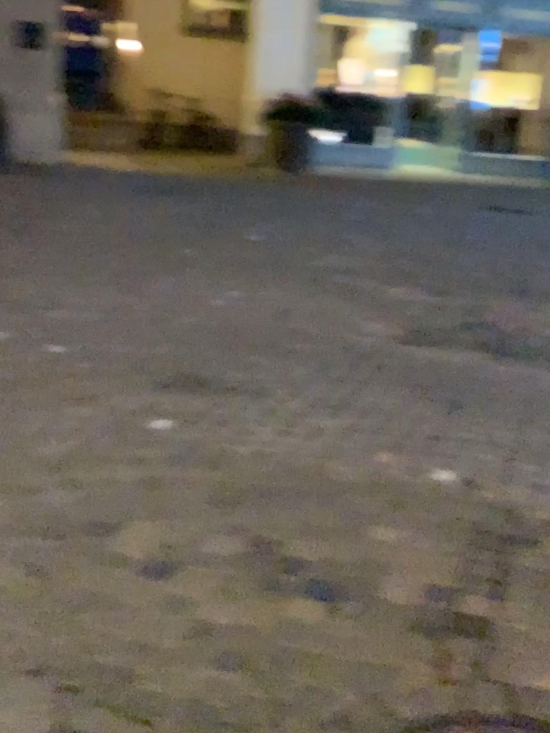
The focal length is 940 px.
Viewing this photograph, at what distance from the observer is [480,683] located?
220 cm

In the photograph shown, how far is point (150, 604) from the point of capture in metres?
2.39

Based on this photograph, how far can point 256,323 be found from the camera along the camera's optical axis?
192 inches

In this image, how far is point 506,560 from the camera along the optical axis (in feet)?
8.94

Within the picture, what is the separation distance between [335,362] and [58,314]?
141 cm

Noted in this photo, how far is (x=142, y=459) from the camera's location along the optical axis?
10.5 ft

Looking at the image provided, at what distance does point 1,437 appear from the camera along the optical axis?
3250 millimetres

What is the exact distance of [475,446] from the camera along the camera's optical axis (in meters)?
3.54

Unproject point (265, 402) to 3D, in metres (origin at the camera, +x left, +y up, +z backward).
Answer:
(0.04, -0.14, -3.80)

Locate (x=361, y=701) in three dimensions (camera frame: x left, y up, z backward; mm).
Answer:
(-191, -734, -2119)

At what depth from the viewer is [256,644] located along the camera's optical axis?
2.28 metres

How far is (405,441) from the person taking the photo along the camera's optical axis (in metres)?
3.52

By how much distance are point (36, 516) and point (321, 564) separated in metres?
0.84

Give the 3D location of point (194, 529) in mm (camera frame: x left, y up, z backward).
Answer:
(232, -471, -2766)
